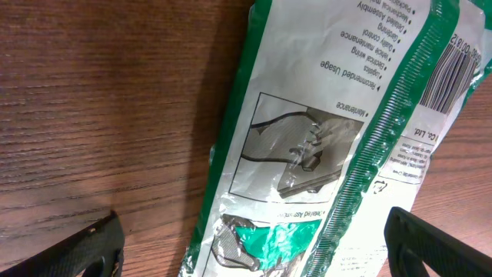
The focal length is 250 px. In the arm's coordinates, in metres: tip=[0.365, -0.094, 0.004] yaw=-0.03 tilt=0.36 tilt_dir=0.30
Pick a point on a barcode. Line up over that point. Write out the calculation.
Barcode: pixel (450, 80)
Spot straight below the gripper: (241, 221)
Offset right in the picture ≈ 0.100 m
Offset up in the picture ≈ 0.052 m
Picture right, in the arm's axes = (cos(yaw), sin(yaw)) = (cos(-0.03), sin(-0.03)) = (1.000, -0.030)
Picture up, in the arm's axes = (-sin(yaw), cos(yaw)) = (0.030, 1.000)
Move = offset right × picture right + offset up × picture up = 0.100 × (1.000, -0.030) + 0.052 × (0.030, 1.000) = (0.102, 0.049) m
Target = tip + move = (0.365, -0.094) + (0.102, 0.049) = (0.467, -0.045) m
Length of the move = √(0.102² + 0.049²) = 0.113 m
Already lined up (within 0.02 m)? 0.113 ≥ 0.02, so no
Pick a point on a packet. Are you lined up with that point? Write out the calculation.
Packet: pixel (363, 71)
Spot straight below the gripper: (241, 221)
Offset right in the picture ≈ 0.048 m
Offset up in the picture ≈ 0.056 m
Picture right, in the arm's axes = (cos(yaw), sin(yaw)) = (cos(-0.03), sin(-0.03)) = (1.000, -0.030)
Picture up, in the arm's axes = (-sin(yaw), cos(yaw)) = (0.030, 1.000)
Move = offset right × picture right + offset up × picture up = 0.048 × (1.000, -0.030) + 0.056 × (0.030, 1.000) = (0.050, 0.055) m
Target = tip + move = (0.365, -0.094) + (0.050, 0.055) = (0.415, -0.039) m
Length of the move = √(0.050² + 0.055²) = 0.074 m
Lined up (within 0.02 m)? 0.074 ≥ 0.02, so no
